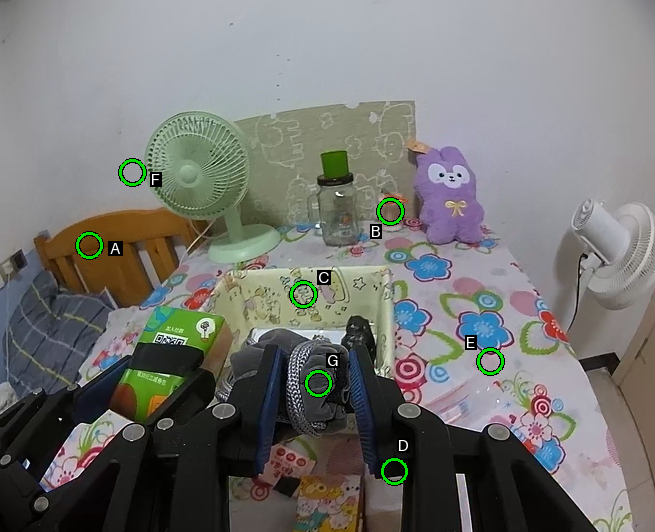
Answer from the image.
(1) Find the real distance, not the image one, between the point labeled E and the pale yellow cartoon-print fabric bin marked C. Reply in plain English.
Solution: The pale yellow cartoon-print fabric bin marked C lies at a distance from the point labeled E of about 23.7 centimeters.
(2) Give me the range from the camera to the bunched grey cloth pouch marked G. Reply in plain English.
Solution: Relative to the camera, the bunched grey cloth pouch marked G sits at a depth of 10.8 centimeters.
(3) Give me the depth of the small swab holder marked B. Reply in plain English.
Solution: The camera is separated from the small swab holder marked B by 61.5 centimeters.
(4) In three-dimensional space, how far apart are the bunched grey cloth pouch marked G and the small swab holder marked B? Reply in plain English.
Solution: The distance from the bunched grey cloth pouch marked G to the small swab holder marked B is 54.9 centimeters.
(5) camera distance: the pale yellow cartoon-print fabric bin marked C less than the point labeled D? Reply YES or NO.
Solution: NO
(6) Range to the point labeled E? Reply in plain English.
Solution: The camera is separated from the point labeled E by 29.7 centimeters.
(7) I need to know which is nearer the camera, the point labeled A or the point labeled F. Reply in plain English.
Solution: Of the point labeled A and the point labeled F, the one in front from the camera's view is the point labeled F.
